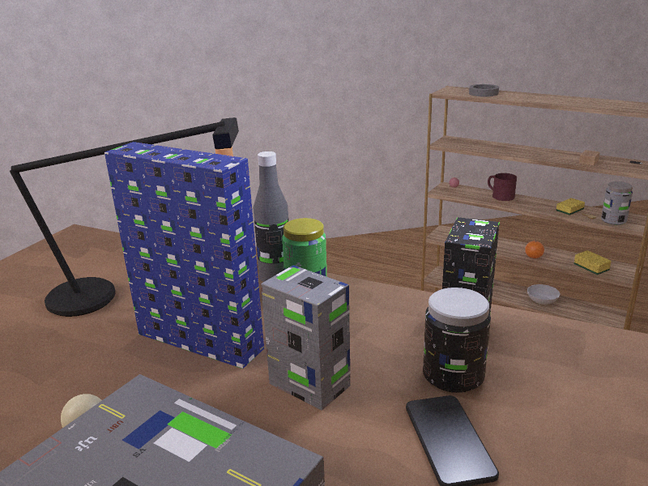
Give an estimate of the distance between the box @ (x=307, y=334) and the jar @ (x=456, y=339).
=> approximately 7.4 inches
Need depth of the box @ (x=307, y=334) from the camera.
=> approximately 29.6 inches
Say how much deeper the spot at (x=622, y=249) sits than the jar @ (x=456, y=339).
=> approximately 95.5 inches
